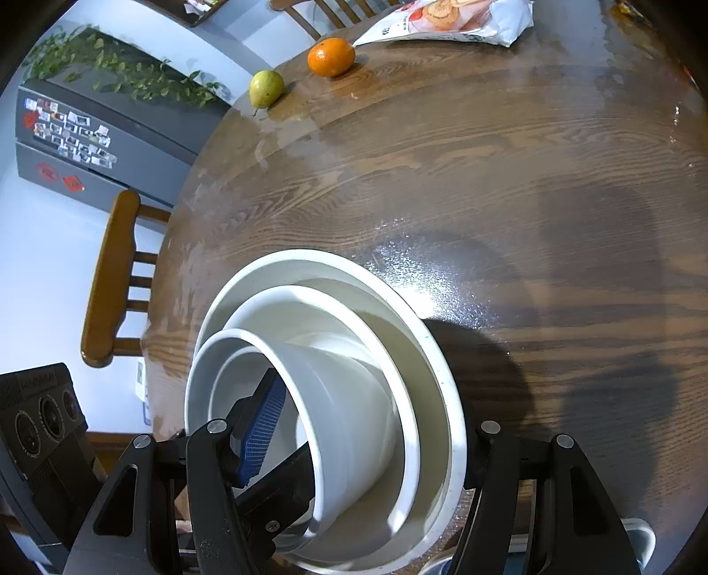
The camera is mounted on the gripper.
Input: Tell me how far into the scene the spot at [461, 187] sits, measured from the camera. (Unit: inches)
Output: About 6.0 in from the camera.
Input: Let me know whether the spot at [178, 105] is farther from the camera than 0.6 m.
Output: yep
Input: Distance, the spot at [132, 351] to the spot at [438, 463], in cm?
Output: Looks like 56.9 cm.
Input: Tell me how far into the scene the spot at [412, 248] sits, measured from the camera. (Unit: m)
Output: Roughly 0.163 m from the viewpoint.
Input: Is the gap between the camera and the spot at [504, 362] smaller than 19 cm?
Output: yep
